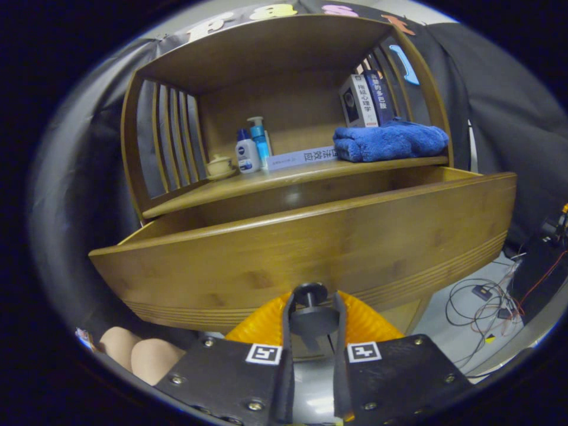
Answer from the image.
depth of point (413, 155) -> 0.230 m
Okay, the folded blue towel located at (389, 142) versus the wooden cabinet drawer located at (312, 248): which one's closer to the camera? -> The wooden cabinet drawer
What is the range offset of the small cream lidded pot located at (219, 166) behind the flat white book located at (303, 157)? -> 0.083 m
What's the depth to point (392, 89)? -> 0.304 m
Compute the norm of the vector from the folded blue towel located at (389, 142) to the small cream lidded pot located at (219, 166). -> 0.428 m
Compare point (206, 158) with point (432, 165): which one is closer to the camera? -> Point (432, 165)
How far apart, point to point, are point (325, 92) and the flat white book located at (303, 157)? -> 0.327 m
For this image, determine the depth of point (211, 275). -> 0.142 m
